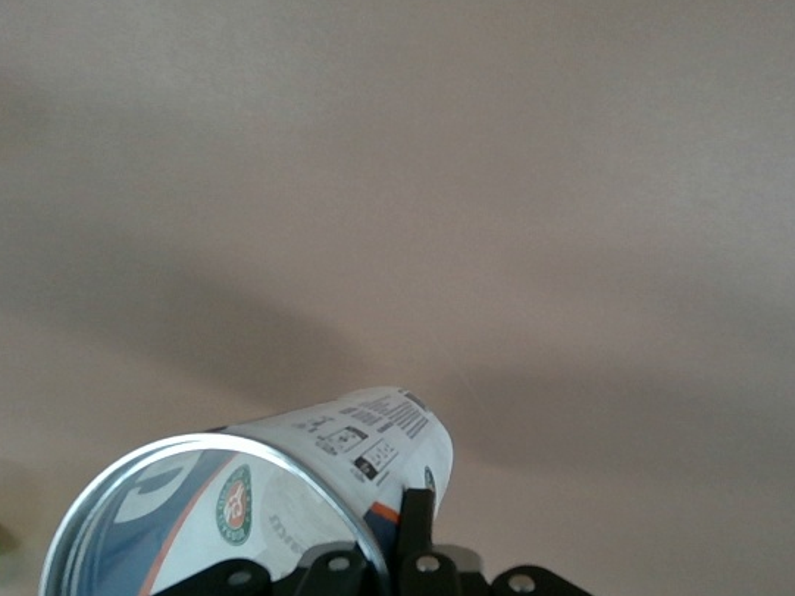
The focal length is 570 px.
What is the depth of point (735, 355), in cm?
41.5
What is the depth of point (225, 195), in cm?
39.2
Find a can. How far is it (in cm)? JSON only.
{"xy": [266, 489], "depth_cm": 20.5}
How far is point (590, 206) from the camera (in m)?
0.39
